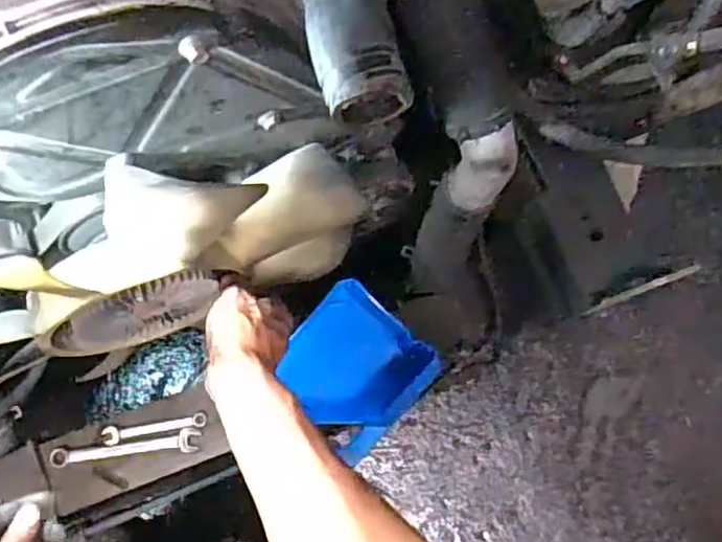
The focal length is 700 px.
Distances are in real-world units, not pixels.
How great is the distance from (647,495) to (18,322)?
128.3 cm

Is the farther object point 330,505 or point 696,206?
point 696,206

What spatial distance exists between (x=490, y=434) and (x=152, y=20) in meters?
1.19

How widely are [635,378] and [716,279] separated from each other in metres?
0.30

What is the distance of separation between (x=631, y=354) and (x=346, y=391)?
0.85 metres

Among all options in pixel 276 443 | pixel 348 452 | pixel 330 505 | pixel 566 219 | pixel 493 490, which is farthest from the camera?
pixel 493 490

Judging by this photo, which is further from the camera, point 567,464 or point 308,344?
point 567,464

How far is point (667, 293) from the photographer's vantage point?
157.8 cm

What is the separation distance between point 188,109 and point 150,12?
9.9 centimetres

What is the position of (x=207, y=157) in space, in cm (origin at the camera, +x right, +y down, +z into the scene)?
(-12.5, -9.0, 55.6)

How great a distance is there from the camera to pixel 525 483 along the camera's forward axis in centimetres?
141.2

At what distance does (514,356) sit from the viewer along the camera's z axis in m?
1.45

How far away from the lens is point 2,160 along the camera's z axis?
435mm

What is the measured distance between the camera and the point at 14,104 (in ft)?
1.28

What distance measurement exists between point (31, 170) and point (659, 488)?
1.38 metres

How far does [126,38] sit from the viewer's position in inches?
15.22

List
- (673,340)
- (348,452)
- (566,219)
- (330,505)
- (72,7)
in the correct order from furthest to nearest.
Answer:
1. (673,340)
2. (566,219)
3. (348,452)
4. (330,505)
5. (72,7)

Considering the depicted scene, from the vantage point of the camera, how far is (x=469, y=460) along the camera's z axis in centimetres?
139.2

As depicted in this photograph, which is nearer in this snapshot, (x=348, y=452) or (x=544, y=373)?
(x=348, y=452)

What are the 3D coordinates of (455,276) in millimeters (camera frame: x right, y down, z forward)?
(119, 9, 966)

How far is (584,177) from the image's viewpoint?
2.916ft

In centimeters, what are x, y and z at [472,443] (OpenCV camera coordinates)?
(20.9, 33.6, 140.2)

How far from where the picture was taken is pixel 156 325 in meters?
0.64
